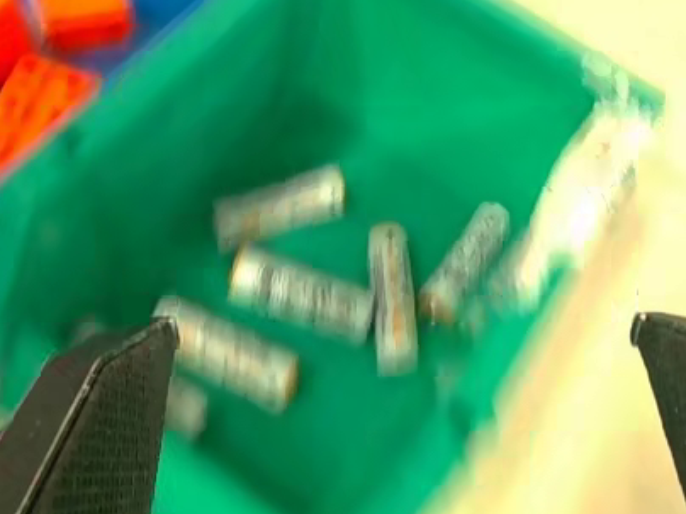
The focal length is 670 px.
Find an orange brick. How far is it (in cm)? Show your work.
Position in the image: (84, 11)
Edges: (38, 19), (131, 2)
Apparent size = sqrt((131 - 38)^2 + (19 - 2)^2) = 95 px
Physical size ≈ 3.5 cm
Distance = focal length * physical size / apparent size = 670 * 3.5 / 95 = 24.7 cm
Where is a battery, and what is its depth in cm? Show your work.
Position in the image: (309, 197)
Edges: (216, 228), (343, 188)
Apparent size = sqrt((343 - 216)^2 + (228 - 188)^2) = 133 px
Physical size ≈ 4.8 cm
Distance = focal length * physical size / apparent size = 670 * 4.8 / 133 = 24.2 cm
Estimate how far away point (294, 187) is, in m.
0.243
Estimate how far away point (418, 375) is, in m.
0.228
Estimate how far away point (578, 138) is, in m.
0.214
